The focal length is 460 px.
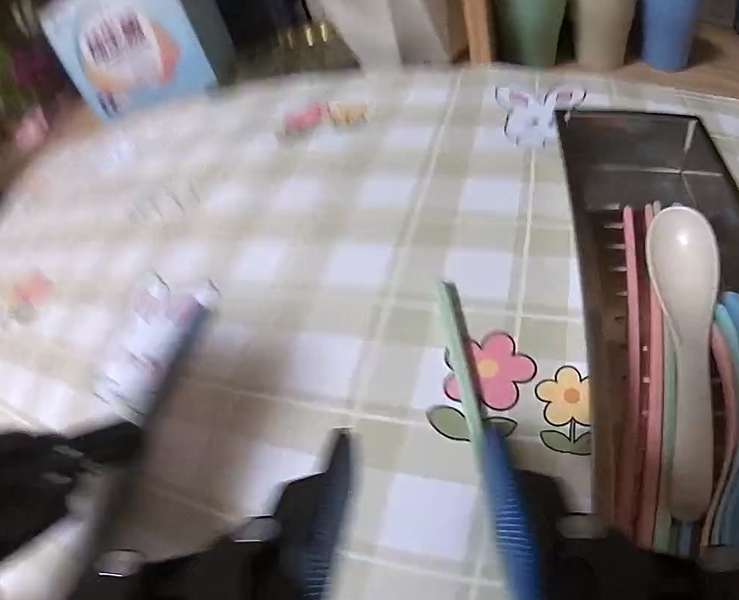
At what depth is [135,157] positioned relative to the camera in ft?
1.45

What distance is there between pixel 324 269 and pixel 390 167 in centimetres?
9.2

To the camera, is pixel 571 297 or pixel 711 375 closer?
pixel 711 375

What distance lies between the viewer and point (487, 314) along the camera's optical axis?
8.56 inches

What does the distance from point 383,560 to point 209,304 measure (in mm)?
180

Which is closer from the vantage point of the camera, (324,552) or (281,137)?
(324,552)

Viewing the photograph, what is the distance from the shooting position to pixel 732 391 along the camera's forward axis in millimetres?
138

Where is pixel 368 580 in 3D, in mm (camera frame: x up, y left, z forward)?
(-111, 3, 158)

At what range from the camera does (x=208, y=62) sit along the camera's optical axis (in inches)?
20.93

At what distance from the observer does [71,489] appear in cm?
14.5

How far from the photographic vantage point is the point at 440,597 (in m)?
0.15

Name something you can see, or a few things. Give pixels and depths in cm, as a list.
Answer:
- tray (634, 137): 23.7 cm
- white spoon (686, 301): 17.2 cm
- green chopstick (469, 392): 19.2 cm

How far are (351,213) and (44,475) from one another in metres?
0.23

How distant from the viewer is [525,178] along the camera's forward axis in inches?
10.60

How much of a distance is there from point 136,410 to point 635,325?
0.27 meters

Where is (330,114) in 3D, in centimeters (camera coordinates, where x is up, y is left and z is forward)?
(15.9, 3.6, 37.2)

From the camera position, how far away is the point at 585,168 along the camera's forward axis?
10.28 inches

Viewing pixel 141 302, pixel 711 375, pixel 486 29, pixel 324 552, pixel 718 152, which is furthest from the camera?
pixel 486 29
